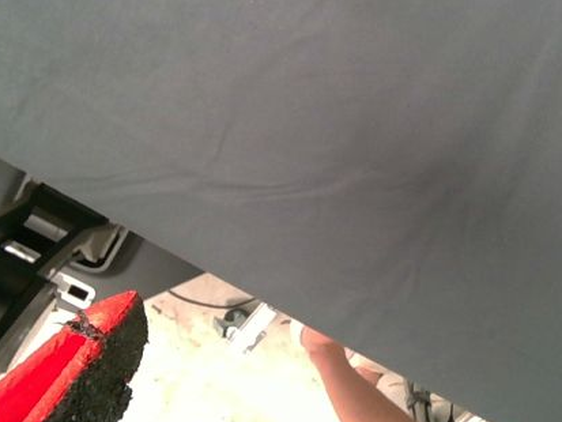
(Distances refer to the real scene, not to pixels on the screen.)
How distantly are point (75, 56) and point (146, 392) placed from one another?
1389 mm

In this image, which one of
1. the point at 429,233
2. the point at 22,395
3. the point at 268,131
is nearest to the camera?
the point at 22,395

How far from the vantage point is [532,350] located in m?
0.392

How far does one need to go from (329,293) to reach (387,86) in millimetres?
157

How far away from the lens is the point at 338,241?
0.363 meters

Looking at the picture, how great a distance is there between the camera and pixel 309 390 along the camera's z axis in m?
1.507

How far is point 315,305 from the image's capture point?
0.390m

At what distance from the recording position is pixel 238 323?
4.452 ft

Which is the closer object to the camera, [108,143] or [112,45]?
[112,45]

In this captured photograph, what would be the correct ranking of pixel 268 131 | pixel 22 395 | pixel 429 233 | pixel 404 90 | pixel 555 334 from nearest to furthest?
pixel 22 395, pixel 404 90, pixel 268 131, pixel 429 233, pixel 555 334

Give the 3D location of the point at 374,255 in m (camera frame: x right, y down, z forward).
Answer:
(0.066, 0.031, 0.366)

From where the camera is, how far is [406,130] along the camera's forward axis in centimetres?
32.1

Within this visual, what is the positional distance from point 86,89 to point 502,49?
0.252m

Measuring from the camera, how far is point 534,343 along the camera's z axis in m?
0.389

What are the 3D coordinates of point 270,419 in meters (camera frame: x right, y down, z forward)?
(-0.027, 0.598, 1.568)

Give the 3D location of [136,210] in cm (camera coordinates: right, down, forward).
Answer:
(-9.6, -0.1, 36.5)

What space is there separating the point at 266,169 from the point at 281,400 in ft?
4.308

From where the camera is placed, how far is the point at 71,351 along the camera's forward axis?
3.31 inches

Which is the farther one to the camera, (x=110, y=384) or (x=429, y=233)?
(x=429, y=233)

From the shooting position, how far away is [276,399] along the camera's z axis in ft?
5.023

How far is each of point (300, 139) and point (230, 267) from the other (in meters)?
0.109

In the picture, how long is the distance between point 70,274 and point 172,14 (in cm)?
82.3

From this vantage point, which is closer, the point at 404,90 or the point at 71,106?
the point at 404,90
